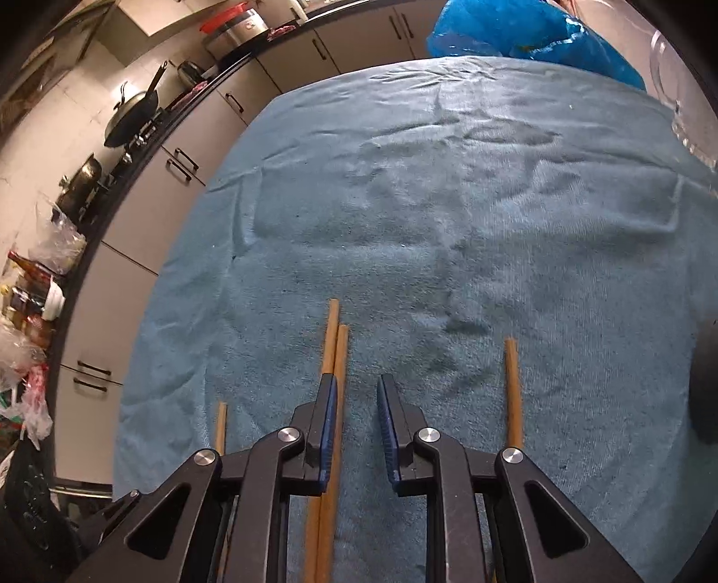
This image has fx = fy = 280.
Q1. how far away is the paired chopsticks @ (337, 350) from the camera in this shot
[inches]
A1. approx. 5.6 inches

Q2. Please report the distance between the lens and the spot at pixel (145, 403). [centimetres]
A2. approx. 19.4 centimetres

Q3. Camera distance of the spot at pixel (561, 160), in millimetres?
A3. approx. 129 millimetres

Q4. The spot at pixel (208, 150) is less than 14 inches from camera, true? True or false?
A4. false

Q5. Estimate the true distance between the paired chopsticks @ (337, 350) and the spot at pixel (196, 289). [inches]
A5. approx. 6.1 inches

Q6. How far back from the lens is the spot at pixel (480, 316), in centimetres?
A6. approx. 12.2 centimetres

